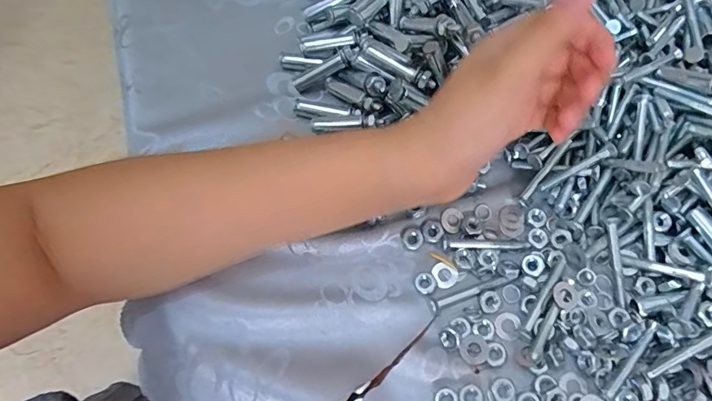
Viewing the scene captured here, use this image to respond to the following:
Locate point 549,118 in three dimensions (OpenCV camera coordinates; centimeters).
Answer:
(11.4, -4.8, 26.4)

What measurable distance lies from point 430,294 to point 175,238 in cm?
14.8

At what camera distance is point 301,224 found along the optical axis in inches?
10.64

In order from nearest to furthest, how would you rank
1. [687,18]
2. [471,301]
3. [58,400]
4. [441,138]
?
1. [441,138]
2. [471,301]
3. [687,18]
4. [58,400]

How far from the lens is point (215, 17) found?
0.41m

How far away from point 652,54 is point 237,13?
12.97 inches

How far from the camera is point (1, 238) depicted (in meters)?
0.25

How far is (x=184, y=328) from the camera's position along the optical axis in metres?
0.30

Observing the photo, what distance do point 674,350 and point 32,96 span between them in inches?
60.84

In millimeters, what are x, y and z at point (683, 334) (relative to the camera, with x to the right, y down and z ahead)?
(186, 76, 253)

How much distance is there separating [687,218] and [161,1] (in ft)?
1.44

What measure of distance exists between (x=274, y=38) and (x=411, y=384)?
0.28 meters

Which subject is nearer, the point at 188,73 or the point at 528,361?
the point at 528,361

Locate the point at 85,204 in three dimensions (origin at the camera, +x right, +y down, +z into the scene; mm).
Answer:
(-134, 1, 257)

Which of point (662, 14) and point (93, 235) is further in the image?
point (662, 14)

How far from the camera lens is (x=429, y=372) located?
0.27 m

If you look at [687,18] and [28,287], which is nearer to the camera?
[28,287]

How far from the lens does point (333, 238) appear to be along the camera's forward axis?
31.0cm

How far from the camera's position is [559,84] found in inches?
9.82

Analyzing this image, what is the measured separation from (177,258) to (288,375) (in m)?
0.09

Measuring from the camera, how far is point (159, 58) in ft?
1.29

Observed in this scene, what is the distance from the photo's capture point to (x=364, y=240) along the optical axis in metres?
0.31

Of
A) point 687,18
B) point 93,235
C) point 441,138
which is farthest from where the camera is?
point 687,18
